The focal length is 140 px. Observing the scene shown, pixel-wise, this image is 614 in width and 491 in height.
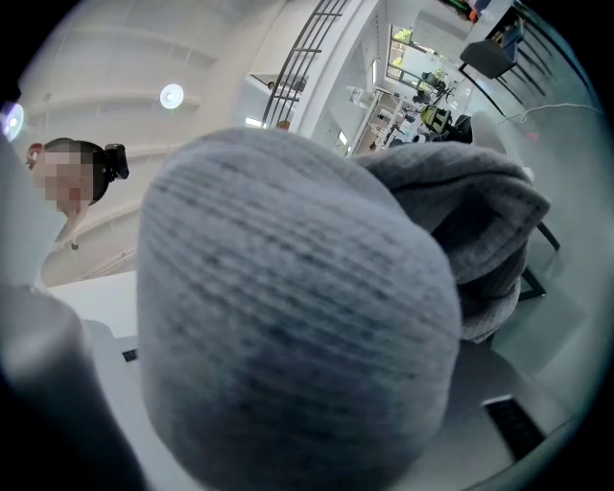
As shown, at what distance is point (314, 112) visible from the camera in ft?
7.377

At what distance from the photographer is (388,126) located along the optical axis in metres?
1.929

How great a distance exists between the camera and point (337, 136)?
3.827 metres
